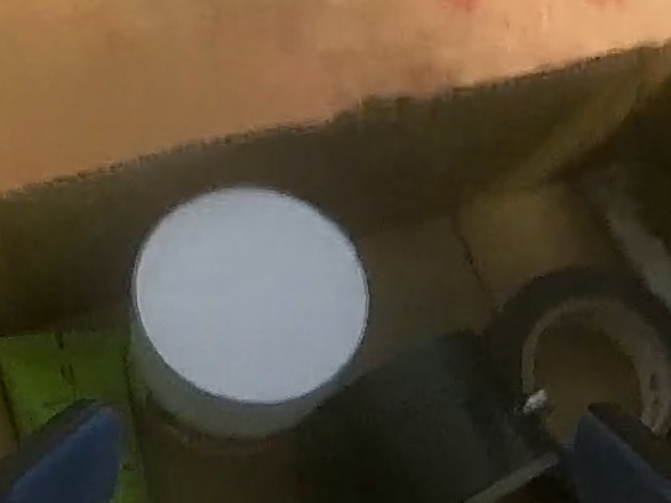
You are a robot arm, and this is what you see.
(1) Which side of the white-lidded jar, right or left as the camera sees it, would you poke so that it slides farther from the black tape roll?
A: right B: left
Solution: A
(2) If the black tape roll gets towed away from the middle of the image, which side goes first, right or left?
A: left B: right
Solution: B
